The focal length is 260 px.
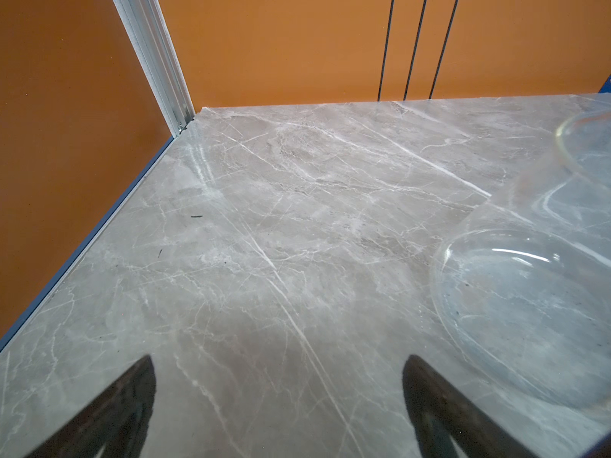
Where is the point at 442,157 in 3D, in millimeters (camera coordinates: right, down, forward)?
(145, -72, 291)

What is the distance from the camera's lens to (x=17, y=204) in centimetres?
20.3

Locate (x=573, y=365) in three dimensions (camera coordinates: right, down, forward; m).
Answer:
(0.149, 0.071, 0.162)

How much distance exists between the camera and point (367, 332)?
0.577ft

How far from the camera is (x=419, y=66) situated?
1.241ft

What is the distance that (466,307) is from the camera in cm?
18.5

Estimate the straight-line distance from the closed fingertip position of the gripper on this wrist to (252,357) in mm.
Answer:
83

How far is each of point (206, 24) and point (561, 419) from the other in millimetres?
508

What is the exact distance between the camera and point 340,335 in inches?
6.90

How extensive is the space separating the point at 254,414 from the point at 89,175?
29.3cm

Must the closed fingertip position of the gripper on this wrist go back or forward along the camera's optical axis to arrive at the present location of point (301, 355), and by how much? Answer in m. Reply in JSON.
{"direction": "forward", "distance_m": 0.073}

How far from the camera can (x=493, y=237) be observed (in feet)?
0.726

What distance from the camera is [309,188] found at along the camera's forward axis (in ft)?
0.893

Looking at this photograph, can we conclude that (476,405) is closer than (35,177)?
Yes

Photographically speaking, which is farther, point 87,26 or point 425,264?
point 87,26

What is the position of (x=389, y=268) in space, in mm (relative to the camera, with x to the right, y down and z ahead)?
(63, 28, 206)

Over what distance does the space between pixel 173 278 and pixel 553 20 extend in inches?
19.82

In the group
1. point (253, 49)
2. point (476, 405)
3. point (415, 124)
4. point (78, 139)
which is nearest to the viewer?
point (476, 405)

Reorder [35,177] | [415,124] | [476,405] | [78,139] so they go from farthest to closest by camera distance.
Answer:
1. [415,124]
2. [78,139]
3. [35,177]
4. [476,405]

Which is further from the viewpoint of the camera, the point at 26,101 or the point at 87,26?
the point at 87,26

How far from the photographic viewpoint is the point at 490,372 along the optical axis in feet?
0.526

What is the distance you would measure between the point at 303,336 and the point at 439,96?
39.4 cm

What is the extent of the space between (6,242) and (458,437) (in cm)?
32.5

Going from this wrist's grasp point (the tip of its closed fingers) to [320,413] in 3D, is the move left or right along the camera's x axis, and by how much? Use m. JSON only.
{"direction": "right", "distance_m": 0.018}

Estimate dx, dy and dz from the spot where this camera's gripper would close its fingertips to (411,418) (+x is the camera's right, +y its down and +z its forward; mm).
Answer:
(48, 13, 2)

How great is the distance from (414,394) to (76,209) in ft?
1.092

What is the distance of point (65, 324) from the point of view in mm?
185
